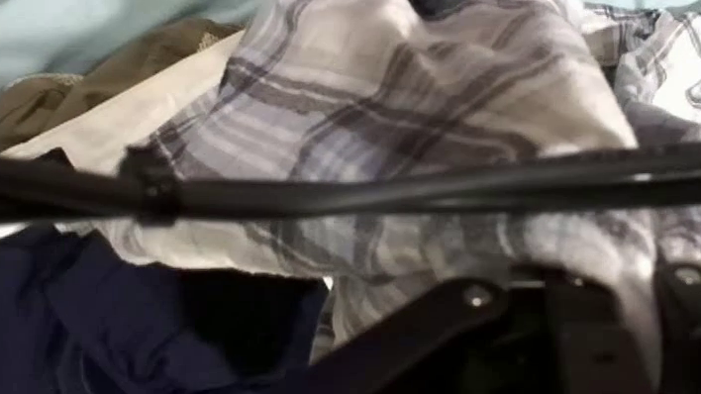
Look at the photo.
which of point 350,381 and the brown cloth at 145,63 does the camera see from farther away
the brown cloth at 145,63
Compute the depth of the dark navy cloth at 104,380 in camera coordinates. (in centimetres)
about 41.9 centimetres
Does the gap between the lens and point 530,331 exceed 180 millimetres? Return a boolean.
false
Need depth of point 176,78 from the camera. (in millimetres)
about 519 millimetres
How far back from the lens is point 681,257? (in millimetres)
about 133 millimetres
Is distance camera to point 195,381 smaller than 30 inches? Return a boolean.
true
